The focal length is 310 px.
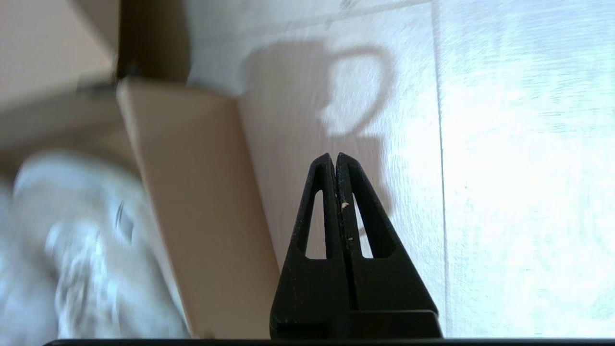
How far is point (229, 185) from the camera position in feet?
0.755

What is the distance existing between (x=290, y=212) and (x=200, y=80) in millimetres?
135

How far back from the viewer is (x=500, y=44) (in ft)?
0.669

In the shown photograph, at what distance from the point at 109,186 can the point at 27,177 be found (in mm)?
68

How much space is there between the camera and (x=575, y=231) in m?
0.221

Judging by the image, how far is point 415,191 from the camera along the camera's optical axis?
0.238 meters

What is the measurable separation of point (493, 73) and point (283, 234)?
0.666 feet

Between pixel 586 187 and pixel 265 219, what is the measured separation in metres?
0.239

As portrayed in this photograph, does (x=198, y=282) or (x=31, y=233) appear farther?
(x=31, y=233)

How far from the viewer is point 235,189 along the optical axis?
237 mm

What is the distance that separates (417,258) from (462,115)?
4.58 inches

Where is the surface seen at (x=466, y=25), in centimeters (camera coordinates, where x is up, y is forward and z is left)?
(9.8, 20.5, -10.4)

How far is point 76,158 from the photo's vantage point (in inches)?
10.30

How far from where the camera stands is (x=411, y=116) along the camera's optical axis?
0.227m

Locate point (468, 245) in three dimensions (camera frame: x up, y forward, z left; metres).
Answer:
(-0.056, 0.240, -0.122)

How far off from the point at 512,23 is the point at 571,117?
73 millimetres

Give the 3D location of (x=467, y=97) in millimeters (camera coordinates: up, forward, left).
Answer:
(53, 215, -109)

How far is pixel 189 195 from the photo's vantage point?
0.186 metres

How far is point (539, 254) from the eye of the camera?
0.755 feet
